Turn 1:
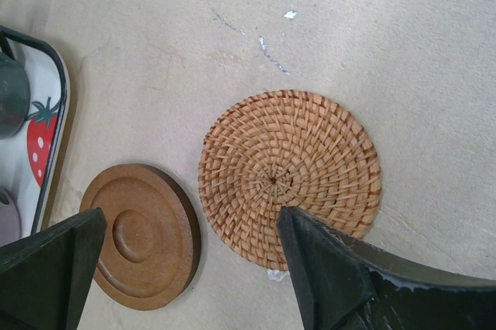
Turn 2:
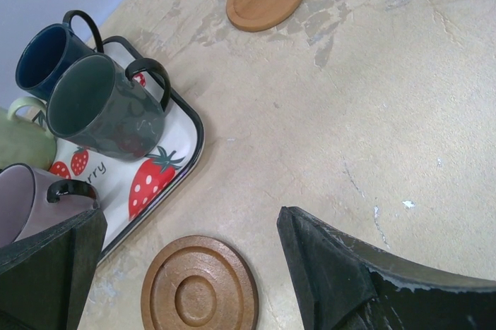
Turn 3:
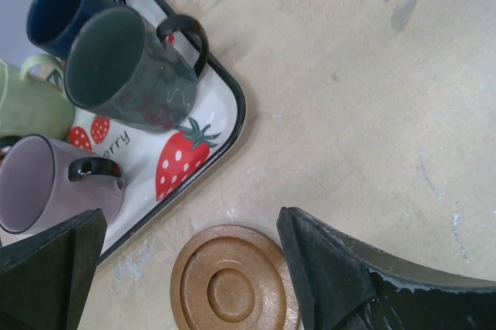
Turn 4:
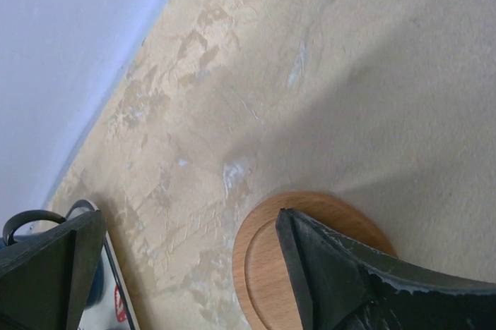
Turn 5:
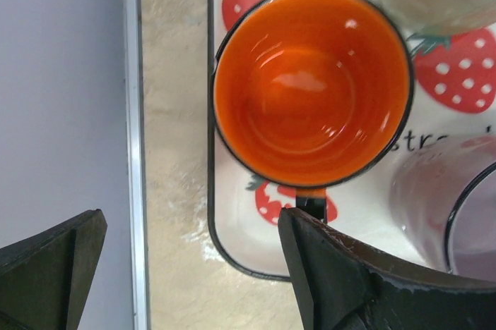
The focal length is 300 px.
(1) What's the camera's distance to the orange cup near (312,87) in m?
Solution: Measured from the camera, the orange cup near (312,87) is 0.203 m away.
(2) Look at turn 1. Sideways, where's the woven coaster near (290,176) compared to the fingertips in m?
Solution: Taken left-right from the claw, the woven coaster near (290,176) is located 0.055 m to the right.
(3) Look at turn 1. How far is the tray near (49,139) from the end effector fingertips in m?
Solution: From the fingertips, the distance to the tray near (49,139) comes to 0.188 m.
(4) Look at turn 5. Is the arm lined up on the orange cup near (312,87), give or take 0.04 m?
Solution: No
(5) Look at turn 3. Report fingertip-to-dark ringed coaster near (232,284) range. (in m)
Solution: The dark ringed coaster near (232,284) is located 0.121 m from the end effector's fingertips.
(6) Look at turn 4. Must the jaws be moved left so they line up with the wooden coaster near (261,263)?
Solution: No
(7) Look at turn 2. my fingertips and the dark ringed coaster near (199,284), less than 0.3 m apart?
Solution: Yes
